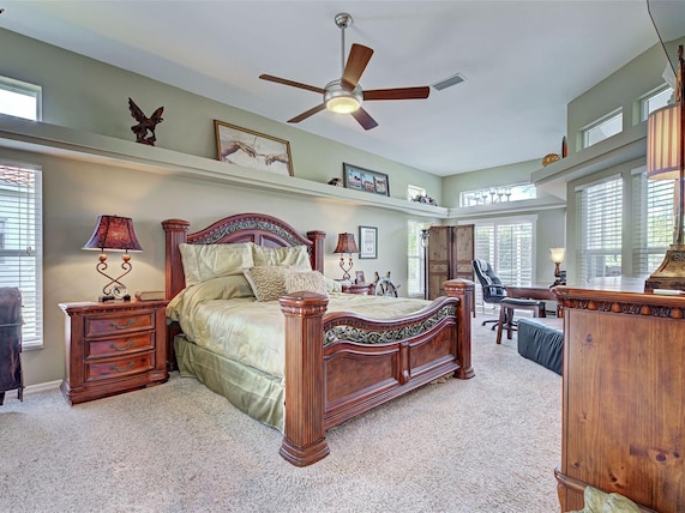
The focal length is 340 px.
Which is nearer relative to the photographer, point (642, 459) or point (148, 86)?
point (642, 459)

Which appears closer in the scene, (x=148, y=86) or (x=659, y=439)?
(x=659, y=439)

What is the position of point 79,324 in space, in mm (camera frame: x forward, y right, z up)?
(2673, -2119, -547)

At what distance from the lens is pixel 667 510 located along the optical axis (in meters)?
1.11

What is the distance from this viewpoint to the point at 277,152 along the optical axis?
467 cm

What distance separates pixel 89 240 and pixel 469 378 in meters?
3.82

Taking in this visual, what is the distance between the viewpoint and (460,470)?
6.16 feet

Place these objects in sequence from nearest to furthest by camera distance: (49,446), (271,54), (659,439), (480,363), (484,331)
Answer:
(659,439) < (49,446) < (271,54) < (480,363) < (484,331)

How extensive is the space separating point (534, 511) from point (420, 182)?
651cm

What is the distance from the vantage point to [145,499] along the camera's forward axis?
1613 millimetres

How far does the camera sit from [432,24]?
280cm

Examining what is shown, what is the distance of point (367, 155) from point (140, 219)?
155 inches

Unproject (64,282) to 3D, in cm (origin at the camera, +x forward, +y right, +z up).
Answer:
(305, -257, -24)

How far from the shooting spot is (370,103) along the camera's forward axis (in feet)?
14.0

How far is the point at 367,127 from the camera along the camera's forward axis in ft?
10.8

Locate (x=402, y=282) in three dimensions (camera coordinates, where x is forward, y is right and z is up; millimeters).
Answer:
(6836, 1197, -519)

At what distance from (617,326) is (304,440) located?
1.58 meters

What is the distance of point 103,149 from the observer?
298 centimetres

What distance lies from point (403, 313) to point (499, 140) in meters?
4.18

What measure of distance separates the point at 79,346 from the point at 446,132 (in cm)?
518

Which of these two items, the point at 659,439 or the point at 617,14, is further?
the point at 617,14

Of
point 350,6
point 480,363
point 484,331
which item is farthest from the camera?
point 484,331

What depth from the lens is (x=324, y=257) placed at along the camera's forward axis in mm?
5353
